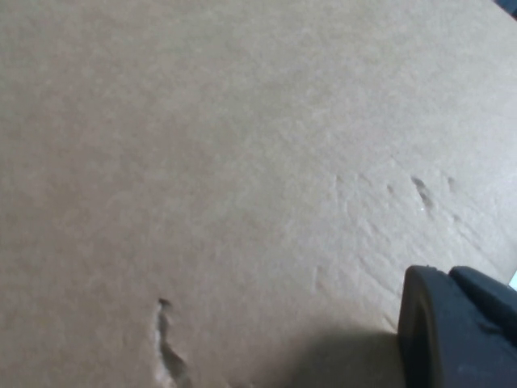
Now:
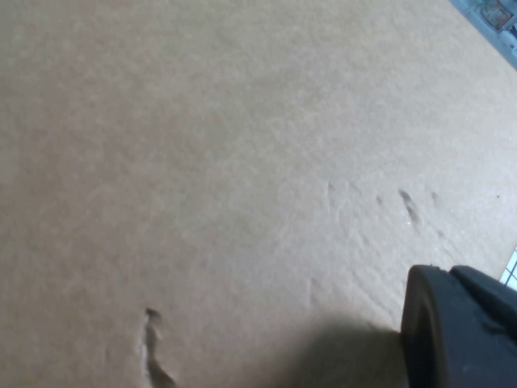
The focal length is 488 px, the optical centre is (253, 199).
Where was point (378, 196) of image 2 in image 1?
[389, 185]
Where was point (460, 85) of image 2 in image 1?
[481, 68]
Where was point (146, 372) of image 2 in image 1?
[159, 353]
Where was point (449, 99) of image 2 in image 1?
[469, 83]
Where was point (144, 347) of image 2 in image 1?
[157, 332]
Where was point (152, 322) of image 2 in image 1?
[164, 310]
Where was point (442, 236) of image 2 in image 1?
[458, 220]
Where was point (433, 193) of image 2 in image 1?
[449, 178]
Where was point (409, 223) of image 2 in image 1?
[422, 209]
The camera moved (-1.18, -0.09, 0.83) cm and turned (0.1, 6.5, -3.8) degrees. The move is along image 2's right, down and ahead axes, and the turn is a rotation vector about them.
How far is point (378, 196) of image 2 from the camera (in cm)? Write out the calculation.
Match in image 1: (389, 185)
Lens distortion: small
Corrected for the turn = (389, 185) rotated by (-0.1, -6.5, 3.8) degrees = (332, 193)
Shift in x = 332 − 378 = -46 px
Pixels from centre = 332 − 253 = 79 px
Depth = (focal length × move right − pixels from centre × move ahead) / shift = (488 × (-1.18) − 79 × 0.83) / (-46) = (-575.84 − 65.57) / (-46) = -641.41 / (-46) = 13.9 cm
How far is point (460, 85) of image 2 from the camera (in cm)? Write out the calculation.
Match in image 1: (481, 68)
Lens distortion: small
Corrected for the turn = (481, 68) rotated by (-0.1, -6.5, 3.8) degrees = (424, 88)
Shift in x = 424 − 460 = -36 px
Pixels from centre = 424 − 253 = 171 px
Depth = (focal length × move right − pixels from centre × move ahead) / shift = (488 × (-1.18) − 171 × 0.83) / (-36) = (-575.84 − 141.93) / (-36) = -717.77 / (-36) = 19.9 cm
